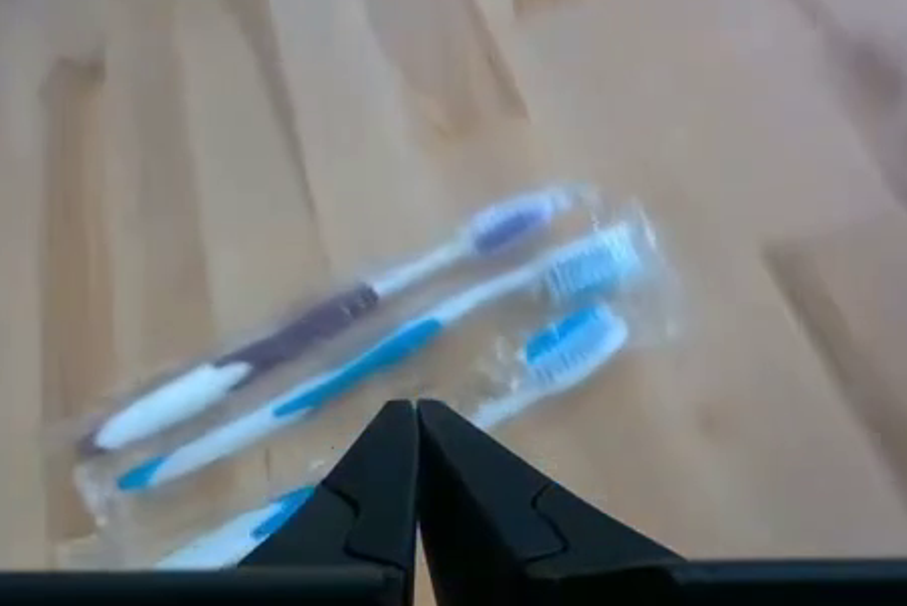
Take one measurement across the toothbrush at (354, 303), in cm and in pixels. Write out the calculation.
True size ≈ 19.2 cm
Opposite edges: (87, 443), (581, 185)
Size in pixels = sqrt((581 - 87)^2 + (443 - 185)^2) = 557 px
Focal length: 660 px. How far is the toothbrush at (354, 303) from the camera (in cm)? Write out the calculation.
Depth = focal length * true size / size in pixels = 660 * 19.2 / 557 = 22.8 cm
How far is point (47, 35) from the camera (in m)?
0.34
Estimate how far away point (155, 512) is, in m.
0.21
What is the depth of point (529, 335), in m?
0.20
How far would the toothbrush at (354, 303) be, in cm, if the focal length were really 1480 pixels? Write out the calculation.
Depth = focal length * true size / size in pixels = 1480 * 19.2 / 557 = 51.0 cm
